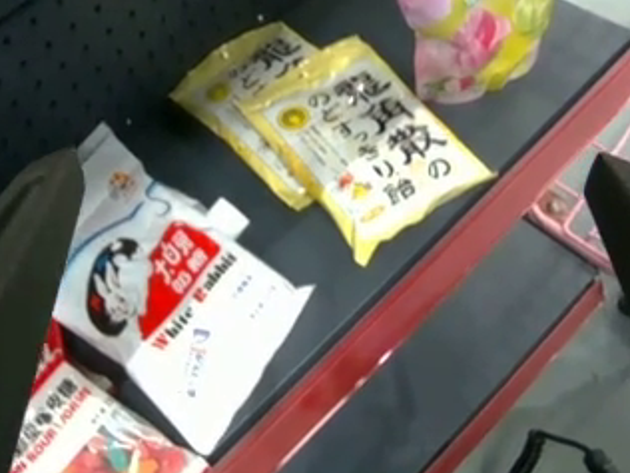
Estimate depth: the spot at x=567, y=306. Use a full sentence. The camera sees the spot at x=567, y=306 at a depth of 905 millimeters.
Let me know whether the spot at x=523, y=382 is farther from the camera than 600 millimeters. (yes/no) yes
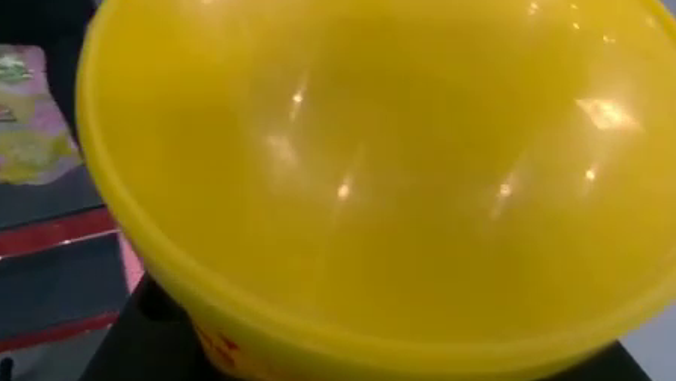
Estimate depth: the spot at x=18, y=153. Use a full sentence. The camera sees the spot at x=18, y=153 at a depth of 570 millimeters.
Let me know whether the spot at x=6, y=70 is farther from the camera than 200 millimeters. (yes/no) yes
